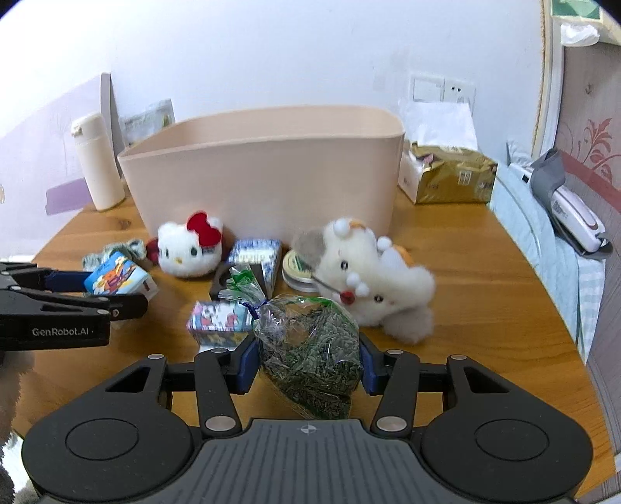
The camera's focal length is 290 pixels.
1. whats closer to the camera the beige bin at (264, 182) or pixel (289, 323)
Pixel (289, 323).
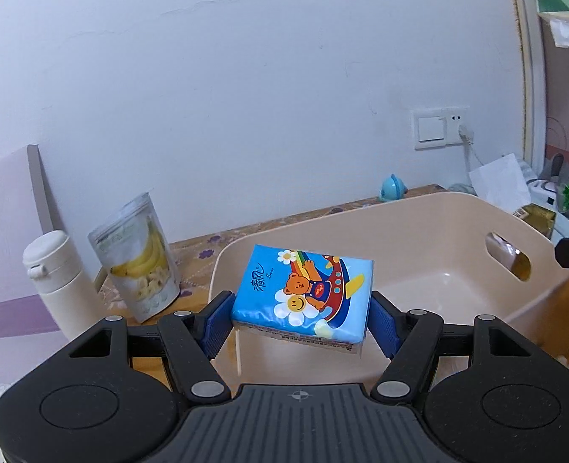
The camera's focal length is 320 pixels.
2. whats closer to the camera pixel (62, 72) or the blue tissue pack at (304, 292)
The blue tissue pack at (304, 292).
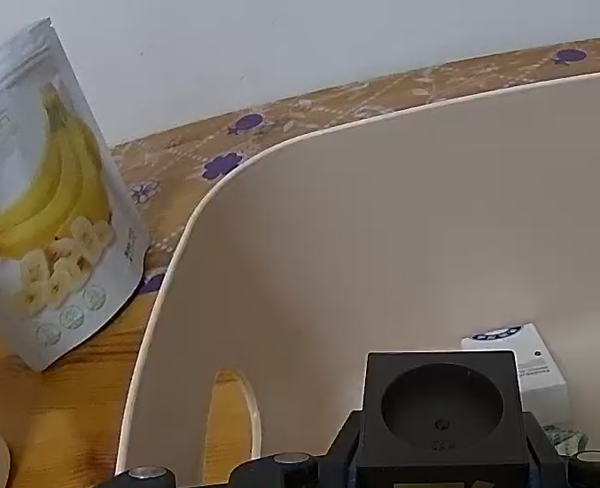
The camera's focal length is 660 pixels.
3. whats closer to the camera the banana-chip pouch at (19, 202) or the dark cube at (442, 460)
The dark cube.
